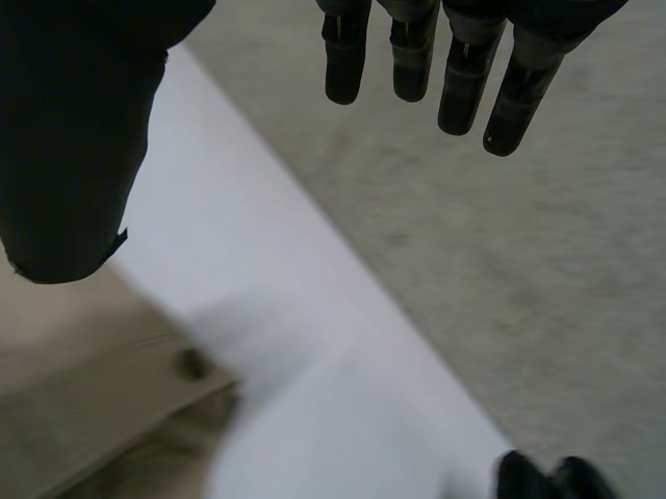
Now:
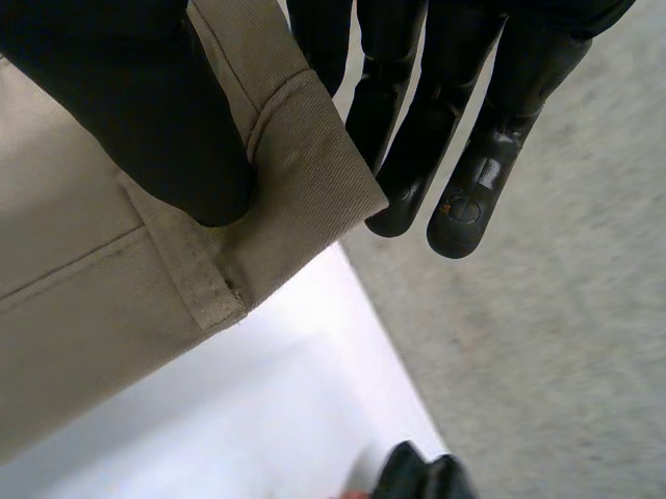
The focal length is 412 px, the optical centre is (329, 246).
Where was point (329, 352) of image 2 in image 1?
[376, 366]
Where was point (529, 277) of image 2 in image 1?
[570, 239]
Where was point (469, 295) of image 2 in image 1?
[507, 274]
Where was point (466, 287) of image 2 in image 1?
[502, 265]
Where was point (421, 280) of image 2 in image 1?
[450, 268]
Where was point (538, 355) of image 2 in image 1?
[598, 323]
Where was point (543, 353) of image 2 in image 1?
[603, 320]
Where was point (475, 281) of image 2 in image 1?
[510, 256]
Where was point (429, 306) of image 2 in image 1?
[464, 295]
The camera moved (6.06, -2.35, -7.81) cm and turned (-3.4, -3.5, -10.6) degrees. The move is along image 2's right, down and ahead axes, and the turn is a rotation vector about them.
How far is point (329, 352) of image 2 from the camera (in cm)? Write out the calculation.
Same point in image 1: (376, 366)
Lens distortion: small
With the camera's turn undone = (376, 366) rotated by (3.4, 3.5, 10.6) degrees = (380, 350)
Parallax in x = 380 − 329 = 51 px
Pixels from centre = 380 − 329 = 51 px
Depth = (focal length × move right − pixels from centre × move ahead) ÷ parallax = (412 × 6.06 − 51 × (-7.81)) ÷ 51 = (2496.72 − (-398.31)) ÷ 51 = 2895.03 ÷ 51 = 56.8 cm
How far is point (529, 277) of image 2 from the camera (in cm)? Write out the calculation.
Same point in image 1: (570, 239)
Lens distortion: small
With the camera's turn undone = (570, 239) rotated by (3.4, 3.5, 10.6) degrees = (604, 262)
Parallax in x = 604 − 529 = 75 px
Pixels from centre = 604 − 329 = 275 px
Depth = (focal length × move right − pixels from centre × move ahead) ÷ parallax = (412 × 6.06 − 275 × (-7.81)) ÷ 75 = (2496.72 − (-2147.75)) ÷ 75 = 4644.47 ÷ 75 = 61.9 cm
